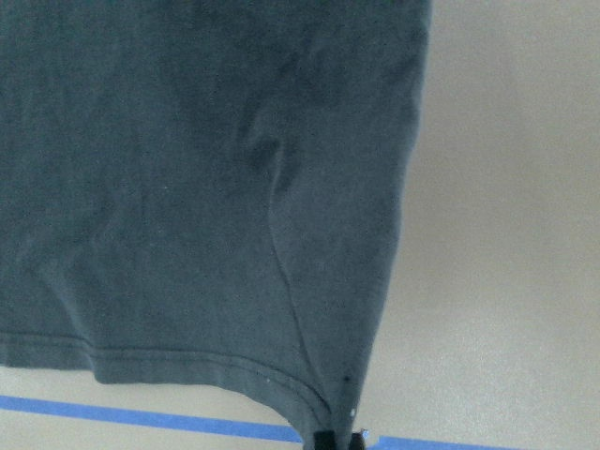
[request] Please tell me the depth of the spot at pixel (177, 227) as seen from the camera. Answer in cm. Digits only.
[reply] 23.7
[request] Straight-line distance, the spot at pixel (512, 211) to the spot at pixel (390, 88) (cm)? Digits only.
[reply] 8.3
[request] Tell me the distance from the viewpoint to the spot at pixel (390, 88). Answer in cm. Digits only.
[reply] 20.5
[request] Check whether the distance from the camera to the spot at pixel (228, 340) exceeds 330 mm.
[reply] no
